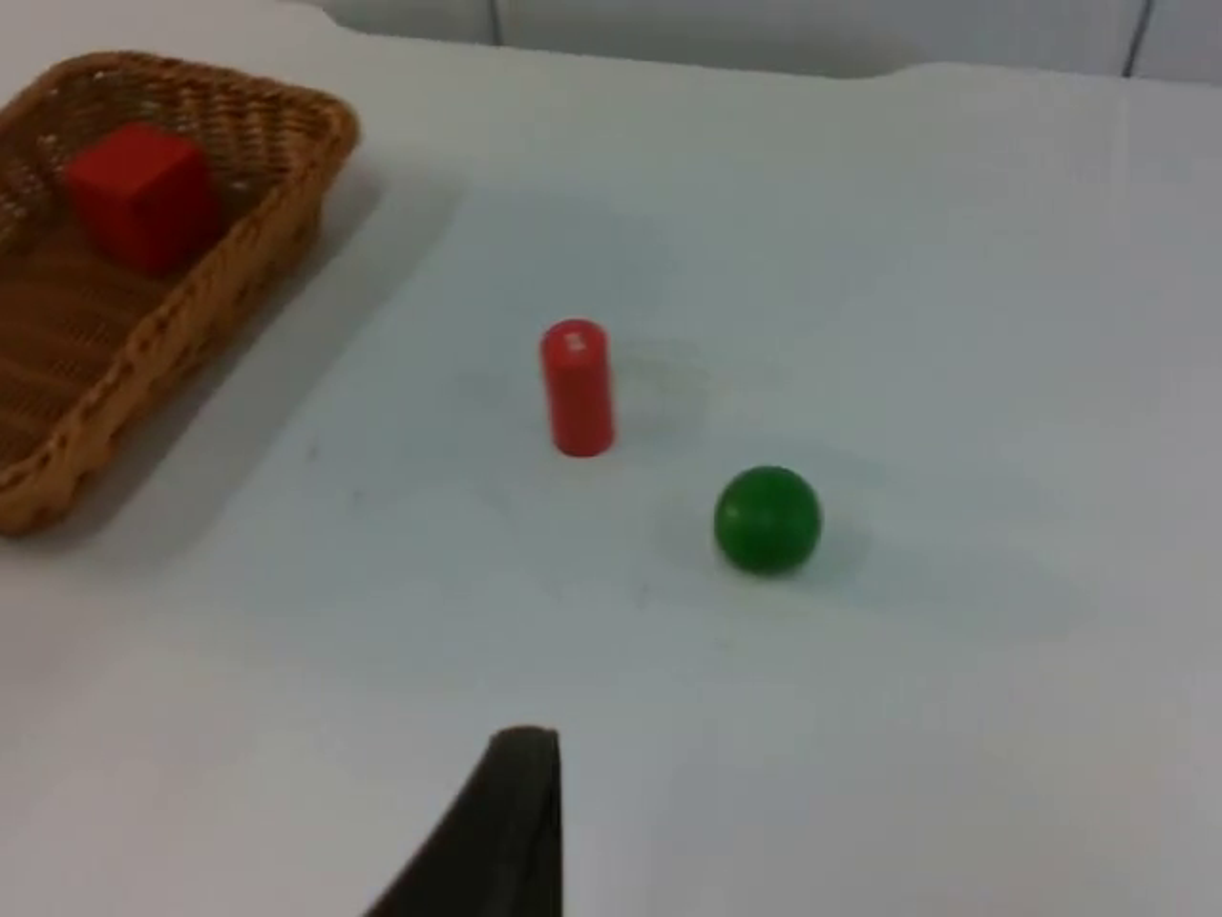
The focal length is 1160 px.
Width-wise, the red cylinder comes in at 2.7 centimetres.
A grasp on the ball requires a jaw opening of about 4.3 centimetres.
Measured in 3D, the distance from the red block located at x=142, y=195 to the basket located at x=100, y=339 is 7.4 centimetres.
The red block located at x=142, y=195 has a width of 7.3 centimetres.
